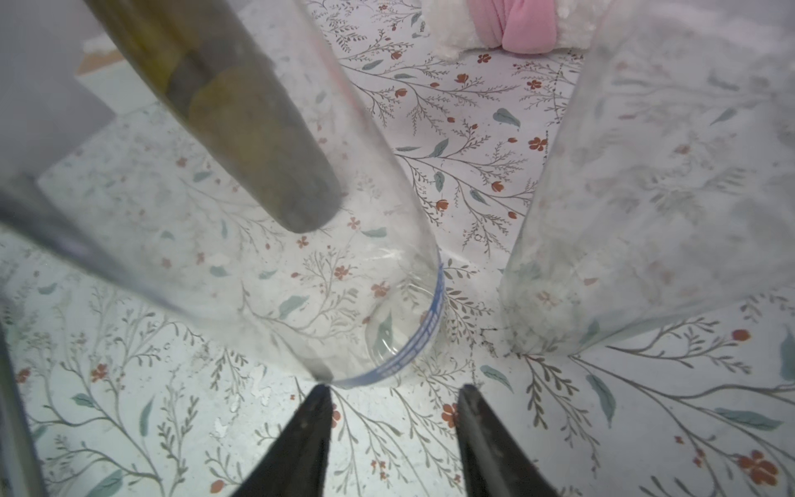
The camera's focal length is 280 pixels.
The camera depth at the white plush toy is 27.5cm.
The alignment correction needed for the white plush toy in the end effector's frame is 13.0cm to the right and 14.4cm up.
